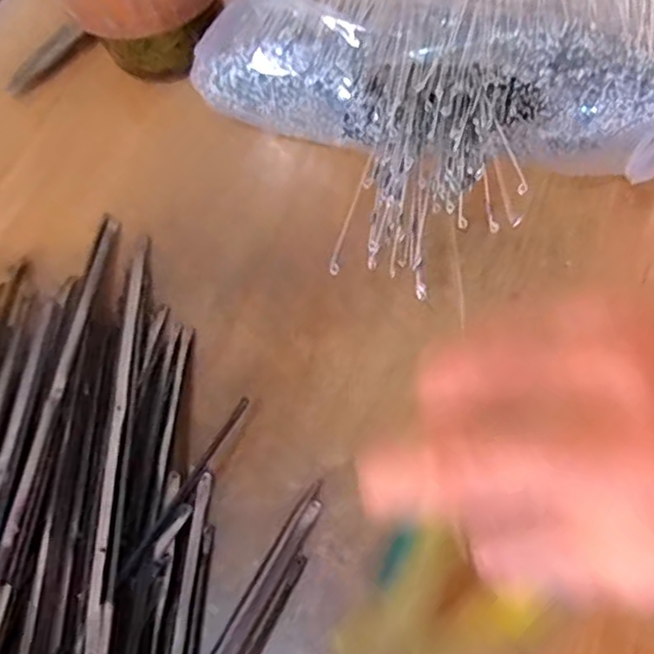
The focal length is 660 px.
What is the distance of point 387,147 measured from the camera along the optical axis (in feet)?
0.877

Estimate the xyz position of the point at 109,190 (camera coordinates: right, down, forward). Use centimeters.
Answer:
(-10.8, -7.0, 35.3)

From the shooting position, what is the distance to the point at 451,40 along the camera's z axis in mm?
259

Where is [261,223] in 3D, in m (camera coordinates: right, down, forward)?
(-0.030, -0.050, 0.323)

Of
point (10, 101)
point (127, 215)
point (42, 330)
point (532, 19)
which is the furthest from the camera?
point (10, 101)

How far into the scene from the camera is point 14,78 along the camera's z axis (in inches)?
15.14

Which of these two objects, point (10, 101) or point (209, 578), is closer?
point (209, 578)

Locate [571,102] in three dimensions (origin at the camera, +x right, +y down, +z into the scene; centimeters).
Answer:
(10.0, -9.2, 25.5)

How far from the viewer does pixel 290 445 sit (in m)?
0.279

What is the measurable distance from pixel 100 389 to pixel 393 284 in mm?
129

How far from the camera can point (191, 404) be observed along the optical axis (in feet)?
0.971

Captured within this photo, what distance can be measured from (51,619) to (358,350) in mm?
144

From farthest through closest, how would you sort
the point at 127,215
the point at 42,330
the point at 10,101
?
the point at 10,101, the point at 127,215, the point at 42,330

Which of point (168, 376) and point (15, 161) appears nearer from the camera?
point (168, 376)

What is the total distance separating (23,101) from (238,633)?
0.296 meters

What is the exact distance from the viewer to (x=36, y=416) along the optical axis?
0.283 m

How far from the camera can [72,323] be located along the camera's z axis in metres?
0.307

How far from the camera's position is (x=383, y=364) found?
0.941ft

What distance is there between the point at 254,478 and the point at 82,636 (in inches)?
2.98

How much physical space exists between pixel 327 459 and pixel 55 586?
0.102 metres

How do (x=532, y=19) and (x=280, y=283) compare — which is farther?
(x=280, y=283)

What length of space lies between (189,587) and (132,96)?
0.252m

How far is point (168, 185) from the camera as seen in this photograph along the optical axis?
348 millimetres
